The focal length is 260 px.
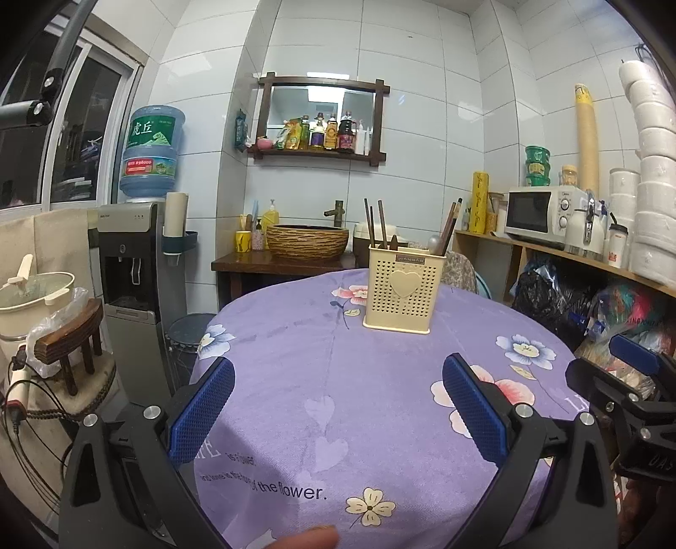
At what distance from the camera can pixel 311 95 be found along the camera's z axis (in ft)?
4.07

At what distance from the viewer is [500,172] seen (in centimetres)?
123.6

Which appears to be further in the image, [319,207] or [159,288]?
[319,207]

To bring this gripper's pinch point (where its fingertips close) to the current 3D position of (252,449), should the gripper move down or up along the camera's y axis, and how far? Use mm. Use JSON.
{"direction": "down", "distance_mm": 123}

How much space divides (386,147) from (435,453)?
151.0 centimetres

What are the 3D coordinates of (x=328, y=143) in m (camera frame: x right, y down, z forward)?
(-0.056, -0.753, 1.251)

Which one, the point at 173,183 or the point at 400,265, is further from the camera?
the point at 173,183

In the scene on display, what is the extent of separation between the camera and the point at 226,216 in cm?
112.4

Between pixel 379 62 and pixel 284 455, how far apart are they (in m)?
1.87

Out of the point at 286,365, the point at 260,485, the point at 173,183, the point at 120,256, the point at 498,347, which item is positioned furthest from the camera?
the point at 173,183

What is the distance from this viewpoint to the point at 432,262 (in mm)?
442

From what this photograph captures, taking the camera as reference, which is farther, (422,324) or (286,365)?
(422,324)

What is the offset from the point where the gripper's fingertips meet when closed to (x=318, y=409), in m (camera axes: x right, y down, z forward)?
(-0.023, 0.108, 0.139)

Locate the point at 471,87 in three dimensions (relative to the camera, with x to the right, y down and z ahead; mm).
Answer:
(927, -1368, 1243)

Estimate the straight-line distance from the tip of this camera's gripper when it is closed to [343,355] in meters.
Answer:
0.27

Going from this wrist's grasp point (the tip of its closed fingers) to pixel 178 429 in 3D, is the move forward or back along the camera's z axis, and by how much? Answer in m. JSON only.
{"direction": "back", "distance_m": 0.072}

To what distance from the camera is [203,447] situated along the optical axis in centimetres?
19.3

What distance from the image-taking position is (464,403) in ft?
0.28

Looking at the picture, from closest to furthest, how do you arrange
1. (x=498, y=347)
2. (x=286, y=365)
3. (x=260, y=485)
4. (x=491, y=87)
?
(x=260, y=485), (x=286, y=365), (x=498, y=347), (x=491, y=87)

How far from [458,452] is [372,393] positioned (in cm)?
13.4

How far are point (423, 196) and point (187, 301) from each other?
1.42 metres

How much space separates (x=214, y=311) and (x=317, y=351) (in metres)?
0.90

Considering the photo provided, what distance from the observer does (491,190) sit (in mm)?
1321

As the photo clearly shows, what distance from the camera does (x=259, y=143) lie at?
47.33 inches

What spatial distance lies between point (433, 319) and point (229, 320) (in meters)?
0.43

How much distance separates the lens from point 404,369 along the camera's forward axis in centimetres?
35.9

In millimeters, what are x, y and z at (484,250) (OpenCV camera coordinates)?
(917, -209, 1440)
